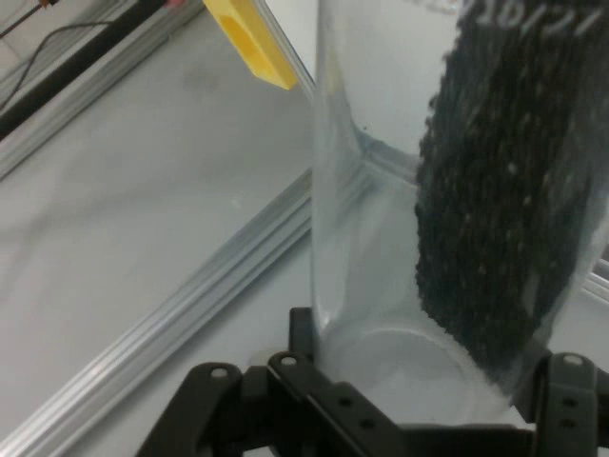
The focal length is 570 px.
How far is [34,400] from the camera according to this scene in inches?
42.67

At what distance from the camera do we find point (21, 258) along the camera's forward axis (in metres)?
1.598

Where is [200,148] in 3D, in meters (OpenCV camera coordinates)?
(-0.250, -0.192, 1.378)

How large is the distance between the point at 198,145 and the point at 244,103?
150mm

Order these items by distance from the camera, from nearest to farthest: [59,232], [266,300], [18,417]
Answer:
[266,300] < [18,417] < [59,232]

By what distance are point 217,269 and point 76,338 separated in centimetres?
41.7

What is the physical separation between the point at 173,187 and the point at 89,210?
34.1 cm

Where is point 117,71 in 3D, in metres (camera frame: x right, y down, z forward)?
(-0.754, -0.629, 2.335)

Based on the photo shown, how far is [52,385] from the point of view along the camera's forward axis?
1082mm

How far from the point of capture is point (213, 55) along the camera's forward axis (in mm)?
1733

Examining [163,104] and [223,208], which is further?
[163,104]

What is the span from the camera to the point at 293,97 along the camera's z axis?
1.275 m

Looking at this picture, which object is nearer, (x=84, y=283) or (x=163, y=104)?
(x=84, y=283)

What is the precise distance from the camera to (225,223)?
110.3 cm

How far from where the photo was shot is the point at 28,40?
13.653ft

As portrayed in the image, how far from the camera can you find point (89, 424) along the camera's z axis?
867 millimetres

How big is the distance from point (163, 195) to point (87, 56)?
0.665m

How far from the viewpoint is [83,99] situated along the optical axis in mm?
2343

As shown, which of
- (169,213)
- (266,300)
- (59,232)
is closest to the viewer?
(266,300)

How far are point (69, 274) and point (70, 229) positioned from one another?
8.46 inches

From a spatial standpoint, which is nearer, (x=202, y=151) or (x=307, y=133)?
(x=307, y=133)

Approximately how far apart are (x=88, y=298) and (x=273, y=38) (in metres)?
0.712

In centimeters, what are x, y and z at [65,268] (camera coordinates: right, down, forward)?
(-57.5, 9.6, 139.3)
